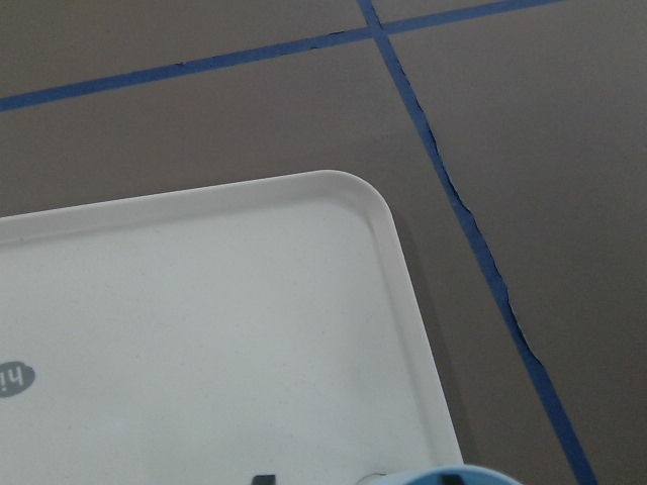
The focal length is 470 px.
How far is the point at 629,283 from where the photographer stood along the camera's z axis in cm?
27.3

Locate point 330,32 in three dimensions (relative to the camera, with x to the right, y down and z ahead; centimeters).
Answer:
(0.4, -14.4, 31.9)

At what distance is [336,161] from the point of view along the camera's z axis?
28.4cm

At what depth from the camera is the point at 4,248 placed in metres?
0.245

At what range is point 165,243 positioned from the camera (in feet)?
0.836

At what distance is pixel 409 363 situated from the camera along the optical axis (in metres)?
0.243

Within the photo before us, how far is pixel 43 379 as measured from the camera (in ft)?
0.737

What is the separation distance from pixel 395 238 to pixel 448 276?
1.44 inches

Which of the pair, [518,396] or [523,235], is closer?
[518,396]

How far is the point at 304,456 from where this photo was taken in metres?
0.223

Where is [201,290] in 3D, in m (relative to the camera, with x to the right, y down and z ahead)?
(-0.064, 0.024, 0.247)

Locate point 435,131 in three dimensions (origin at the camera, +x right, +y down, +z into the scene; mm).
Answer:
(70, -72, 298)

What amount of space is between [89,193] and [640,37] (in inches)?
15.51

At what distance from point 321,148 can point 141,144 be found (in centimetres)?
10.7

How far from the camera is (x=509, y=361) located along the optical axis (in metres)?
0.250

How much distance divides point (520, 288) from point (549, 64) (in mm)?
169

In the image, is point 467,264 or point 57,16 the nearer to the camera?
point 467,264

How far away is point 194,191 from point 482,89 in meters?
0.199

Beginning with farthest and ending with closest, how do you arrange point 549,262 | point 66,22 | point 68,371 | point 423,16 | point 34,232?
1. point 423,16
2. point 66,22
3. point 549,262
4. point 34,232
5. point 68,371

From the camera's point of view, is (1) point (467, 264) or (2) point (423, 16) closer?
(1) point (467, 264)

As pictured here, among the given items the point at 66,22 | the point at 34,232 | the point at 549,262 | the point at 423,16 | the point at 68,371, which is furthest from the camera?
the point at 423,16

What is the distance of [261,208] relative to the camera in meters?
0.267

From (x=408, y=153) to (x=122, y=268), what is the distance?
0.178m
